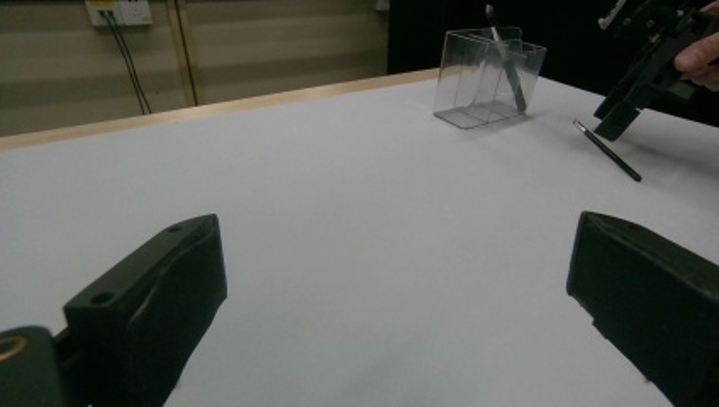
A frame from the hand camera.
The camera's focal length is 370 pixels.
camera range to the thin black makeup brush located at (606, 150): 413 mm
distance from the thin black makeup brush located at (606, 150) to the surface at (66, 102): 1464 mm
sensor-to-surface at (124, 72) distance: 1237 mm
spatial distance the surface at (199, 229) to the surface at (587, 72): 1108 mm
